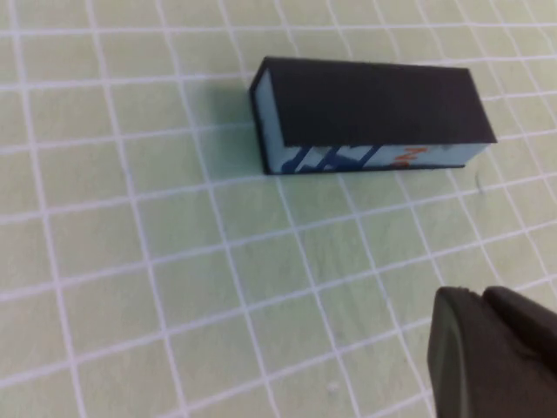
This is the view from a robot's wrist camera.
> Give the depth of the spot at (278, 291) relative to the camera. (Unit: centimeters) Round it. Reply in plain English.
I'd say 31 cm.
> Give me the depth of the case at (374, 104). (Unit: centimeters) Round it. Reply in plain English.
Estimated at 35 cm.
> is the spot at (75, 129) closer than 54 cm to the camera
Yes
